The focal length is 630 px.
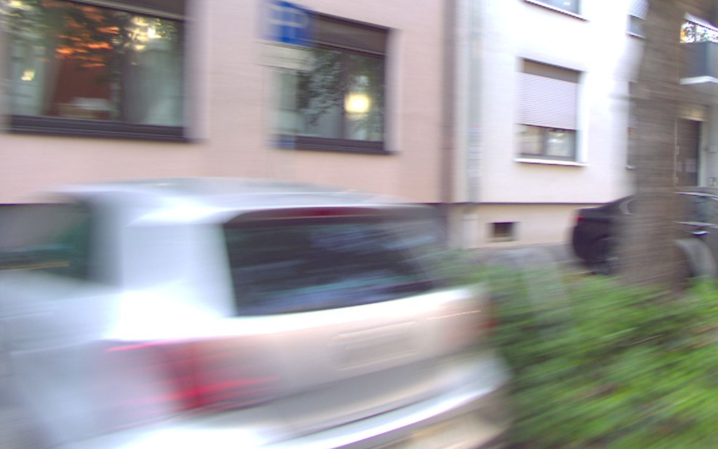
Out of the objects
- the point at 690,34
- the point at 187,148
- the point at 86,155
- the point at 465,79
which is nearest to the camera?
the point at 690,34

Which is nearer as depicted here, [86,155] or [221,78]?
[86,155]

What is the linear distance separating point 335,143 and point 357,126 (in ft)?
2.89

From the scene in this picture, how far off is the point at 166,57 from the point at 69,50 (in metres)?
5.10

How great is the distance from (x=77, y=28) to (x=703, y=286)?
10736 millimetres

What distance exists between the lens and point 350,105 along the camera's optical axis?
9.72 metres

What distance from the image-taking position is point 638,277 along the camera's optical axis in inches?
364

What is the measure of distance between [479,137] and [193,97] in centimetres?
499

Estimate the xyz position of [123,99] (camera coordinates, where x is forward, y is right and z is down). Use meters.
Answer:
(7.88, -2.83, -1.45)

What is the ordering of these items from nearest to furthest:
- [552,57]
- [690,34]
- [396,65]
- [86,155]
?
[690,34] → [86,155] → [396,65] → [552,57]

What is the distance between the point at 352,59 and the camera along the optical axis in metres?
9.94

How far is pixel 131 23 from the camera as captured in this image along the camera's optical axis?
7913 mm

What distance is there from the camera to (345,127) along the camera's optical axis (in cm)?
978

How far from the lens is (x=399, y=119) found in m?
10.1

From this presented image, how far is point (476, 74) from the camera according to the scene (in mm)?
10844

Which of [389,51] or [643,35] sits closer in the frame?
[643,35]

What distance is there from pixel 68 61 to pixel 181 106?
5.56 m

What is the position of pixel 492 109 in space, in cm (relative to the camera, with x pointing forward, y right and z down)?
(1127, 245, -202)

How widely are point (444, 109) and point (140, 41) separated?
4.83 meters

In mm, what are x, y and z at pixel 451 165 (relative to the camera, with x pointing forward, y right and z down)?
(10586, 1586, -968)

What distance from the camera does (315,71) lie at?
46.1 ft

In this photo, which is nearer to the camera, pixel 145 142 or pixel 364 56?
pixel 145 142

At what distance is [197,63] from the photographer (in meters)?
8.26
